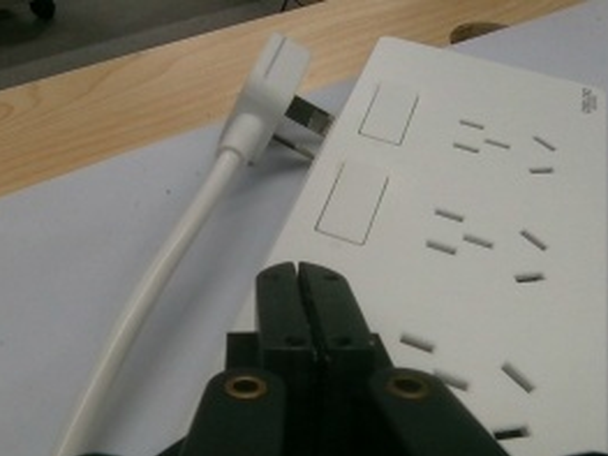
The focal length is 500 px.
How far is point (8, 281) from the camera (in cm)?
15.7
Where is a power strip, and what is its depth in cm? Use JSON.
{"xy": [451, 209], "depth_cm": 14.3}
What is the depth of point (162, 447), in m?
0.128
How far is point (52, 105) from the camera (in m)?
0.242
